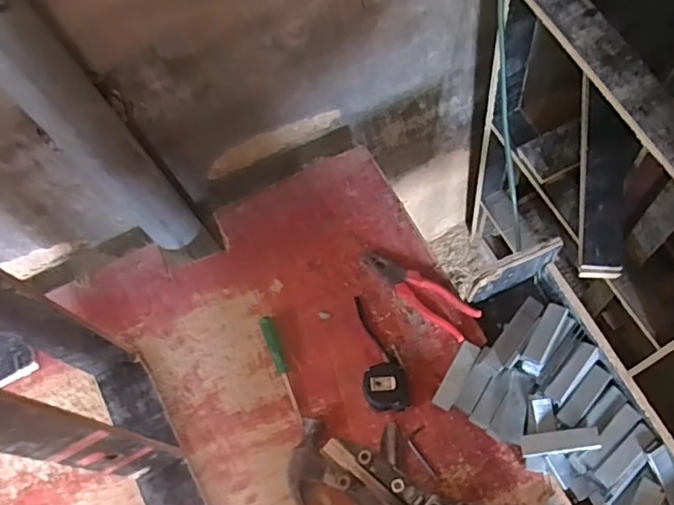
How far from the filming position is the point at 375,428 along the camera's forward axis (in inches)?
30.27

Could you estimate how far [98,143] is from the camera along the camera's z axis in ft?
2.375

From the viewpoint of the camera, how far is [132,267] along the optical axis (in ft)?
3.066

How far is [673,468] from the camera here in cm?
67.6

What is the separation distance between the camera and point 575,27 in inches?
29.12

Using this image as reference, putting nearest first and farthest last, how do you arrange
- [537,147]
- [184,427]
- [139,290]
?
[184,427] < [139,290] < [537,147]

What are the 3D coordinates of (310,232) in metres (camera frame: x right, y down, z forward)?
(-0.036, -0.026, 0.914)

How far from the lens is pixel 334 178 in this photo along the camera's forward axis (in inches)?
37.52

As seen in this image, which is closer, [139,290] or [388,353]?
[388,353]

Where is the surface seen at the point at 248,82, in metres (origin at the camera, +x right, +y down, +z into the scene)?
(-0.115, -0.229, 0.848)

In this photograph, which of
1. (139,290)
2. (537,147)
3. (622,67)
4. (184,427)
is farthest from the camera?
(537,147)

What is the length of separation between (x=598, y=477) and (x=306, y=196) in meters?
0.605

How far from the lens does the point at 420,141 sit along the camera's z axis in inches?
45.76

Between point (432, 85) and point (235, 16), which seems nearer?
point (235, 16)

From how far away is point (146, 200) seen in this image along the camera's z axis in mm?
833

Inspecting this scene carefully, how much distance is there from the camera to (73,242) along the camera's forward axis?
96.1cm

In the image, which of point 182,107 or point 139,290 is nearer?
point 182,107

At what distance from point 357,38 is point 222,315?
454mm

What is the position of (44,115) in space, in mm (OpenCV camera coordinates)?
(-305, -139, 679)

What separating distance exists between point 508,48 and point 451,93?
18.3cm

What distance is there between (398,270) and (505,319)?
6.98 inches

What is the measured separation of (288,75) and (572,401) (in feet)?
2.010

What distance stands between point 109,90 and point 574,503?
0.791m
